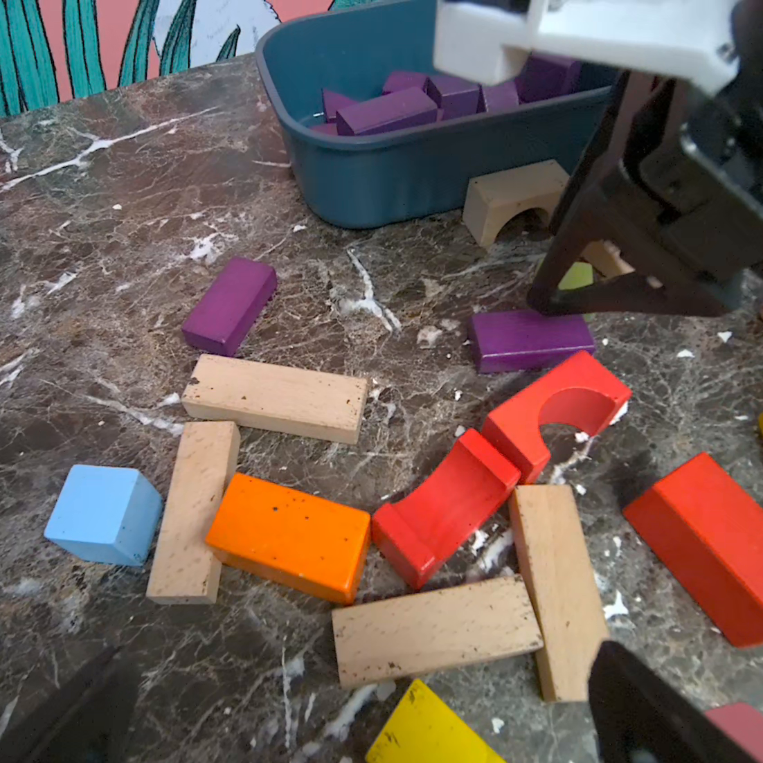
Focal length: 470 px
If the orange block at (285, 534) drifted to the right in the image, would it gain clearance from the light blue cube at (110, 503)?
Yes.

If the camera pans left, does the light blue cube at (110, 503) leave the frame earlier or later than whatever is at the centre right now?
Later.

